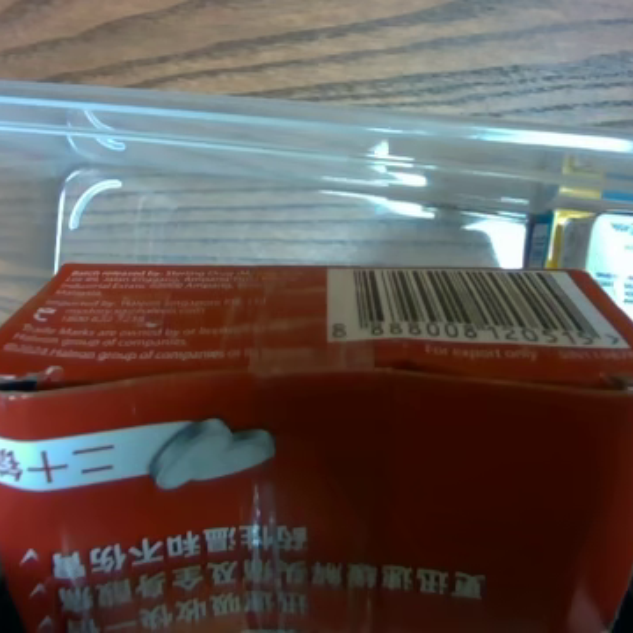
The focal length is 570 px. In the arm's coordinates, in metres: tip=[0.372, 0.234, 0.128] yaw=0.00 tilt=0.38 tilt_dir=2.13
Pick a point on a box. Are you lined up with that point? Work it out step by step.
Box: at (289, 449)
Where the gripper would land: (385, 364)
Error right in the image ≈ 0.005 m, ignoring height (the point only appears left of the landing spot because of the viewpoint)
Error up in the image ≈ 0.025 m, ignoring height (the point only appears below the landing spot because of the viewpoint)
Image right, in the arm's axes = (cos(yaw), sin(yaw)) = (cos(0.00), sin(0.00)) = (1.000, 0.000)
Image up, in the arm's axes = (-sin(yaw), cos(yaw)) = (0.000, 1.000)
Move = error right · image right + error up · image up = 0.005 · (1.000, 0.000) + 0.025 · (0.000, 1.000) = (0.005, 0.025) m
New position = tip + move = (0.372, 0.234) + (0.005, 0.025) = (0.377, 0.259) m
Distance to move = √(0.005² + 0.025²) = 0.025 m
Lined up (within 0.02 m)? 0.025 ≥ 0.02, so no
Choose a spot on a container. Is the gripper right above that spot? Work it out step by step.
Container: at (62, 174)
Where the gripper would land: (385, 364)
Error right in the image ≈ -0.146 m
Error up in the image ≈ 0.077 m
Image right, in the arm's axes = (cos(yaw), sin(yaw)) = (cos(0.00), sin(0.00)) = (1.000, 0.000)
Image up, in the arm's axes = (-sin(yaw), cos(yaw)) = (0.000, 1.000)
Move = error right · image right + error up · image up = -0.146 · (1.000, 0.000) + 0.077 · (0.000, 1.000) = (-0.146, 0.077) m
New position = tip + move = (0.372, 0.234) + (-0.146, 0.077) = (0.226, 0.311) m
Distance to move = √((-0.146)² + 0.077²) = 0.165 m
Lined up (within 0.02 m)? 0.165 ≥ 0.02, so no
